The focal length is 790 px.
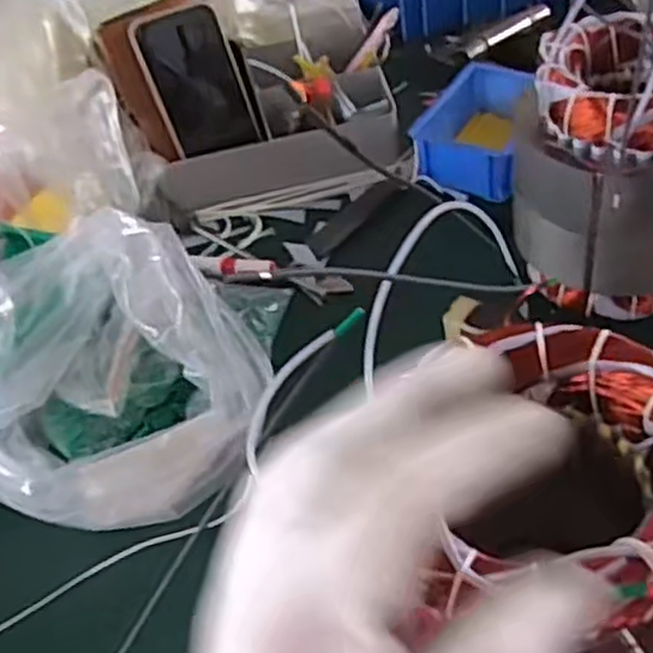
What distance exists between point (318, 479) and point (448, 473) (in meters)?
0.034

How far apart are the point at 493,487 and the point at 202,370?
13.87 inches

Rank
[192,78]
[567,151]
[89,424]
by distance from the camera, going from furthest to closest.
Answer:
1. [192,78]
2. [89,424]
3. [567,151]

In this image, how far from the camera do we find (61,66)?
0.755 m

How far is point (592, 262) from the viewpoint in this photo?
537mm

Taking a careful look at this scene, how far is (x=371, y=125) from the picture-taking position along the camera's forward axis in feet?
2.456

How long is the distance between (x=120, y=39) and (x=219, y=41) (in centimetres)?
7.9

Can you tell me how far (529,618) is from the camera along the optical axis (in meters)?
0.182

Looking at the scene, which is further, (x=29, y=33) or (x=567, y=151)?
(x=29, y=33)

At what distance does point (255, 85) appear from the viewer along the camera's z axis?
76.0 cm

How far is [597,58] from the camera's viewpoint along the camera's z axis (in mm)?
554

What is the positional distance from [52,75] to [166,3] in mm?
122

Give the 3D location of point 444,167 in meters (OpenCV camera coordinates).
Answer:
(0.110, -0.144, 0.716)

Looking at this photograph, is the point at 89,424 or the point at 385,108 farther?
the point at 385,108

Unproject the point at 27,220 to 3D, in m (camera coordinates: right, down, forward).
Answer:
(-0.229, -0.081, 0.669)

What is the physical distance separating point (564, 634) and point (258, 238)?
1.872ft

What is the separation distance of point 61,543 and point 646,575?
0.435 m

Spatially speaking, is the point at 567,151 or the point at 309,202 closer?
the point at 567,151

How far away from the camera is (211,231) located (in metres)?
0.731

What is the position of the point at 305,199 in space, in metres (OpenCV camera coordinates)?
(-0.016, -0.119, 0.764)

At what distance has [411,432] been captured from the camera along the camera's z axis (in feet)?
0.652

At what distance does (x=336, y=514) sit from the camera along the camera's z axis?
19.3 cm

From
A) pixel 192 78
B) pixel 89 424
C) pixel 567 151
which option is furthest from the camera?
pixel 192 78
